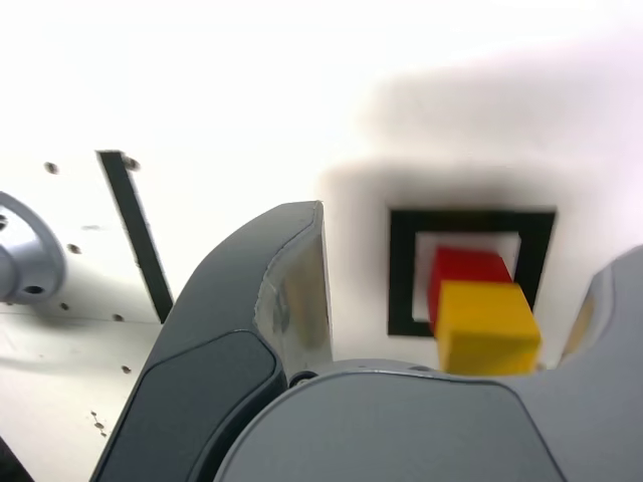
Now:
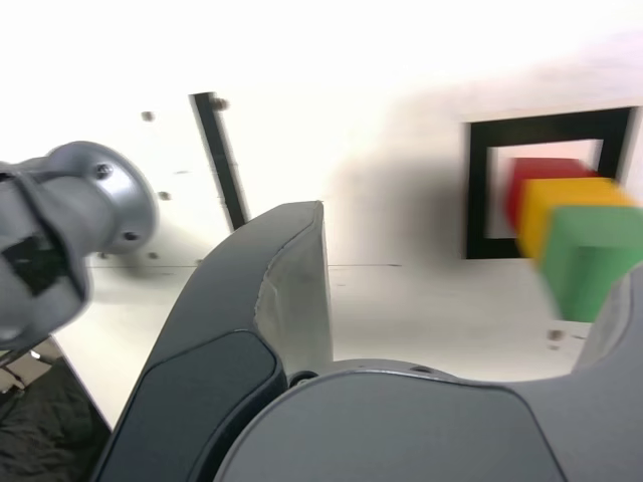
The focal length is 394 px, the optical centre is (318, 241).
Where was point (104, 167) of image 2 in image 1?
[3, 217]
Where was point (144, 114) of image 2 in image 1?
[47, 165]
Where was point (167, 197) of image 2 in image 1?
[76, 250]
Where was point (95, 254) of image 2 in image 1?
[1, 302]
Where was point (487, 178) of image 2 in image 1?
[415, 261]
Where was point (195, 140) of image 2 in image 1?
[104, 197]
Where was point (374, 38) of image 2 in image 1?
[291, 115]
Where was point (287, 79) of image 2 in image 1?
[201, 147]
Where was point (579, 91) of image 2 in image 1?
[502, 189]
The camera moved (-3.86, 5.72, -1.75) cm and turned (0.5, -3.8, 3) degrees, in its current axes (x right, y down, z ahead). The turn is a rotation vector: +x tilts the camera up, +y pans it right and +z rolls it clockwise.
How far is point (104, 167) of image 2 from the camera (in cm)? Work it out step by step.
In image 1: (3, 217)
Lens distortion: small
Without the rotation = (3, 217) rotated by (-0.5, 3.8, -3) degrees = (43, 237)
Shift in y = 237 - 167 = 70 px
Pixels from centre = 237 - 241 = -4 px
Depth = (focal length * move down - pixels from centre * move ahead) / shift = (394 * 5.72 - (-4) * (-1.75)) / 70 = (2253.68 - 7) / 70 = 2246.68 / 70 = 32.1 cm
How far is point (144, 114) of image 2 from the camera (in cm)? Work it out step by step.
In image 1: (47, 165)
Lens distortion: small
Without the rotation = (47, 165) rotated by (-0.5, 3.8, -3) degrees = (81, 185)
Shift in y = 185 - 114 = 71 px
Pixels from centre = 185 - 241 = -56 px
Depth = (focal length * move down - pixels from centre * move ahead) / shift = (394 * 5.72 - (-56) * (-1.75)) / 71 = (2253.68 - 98) / 71 = 2155.68 / 71 = 30.4 cm
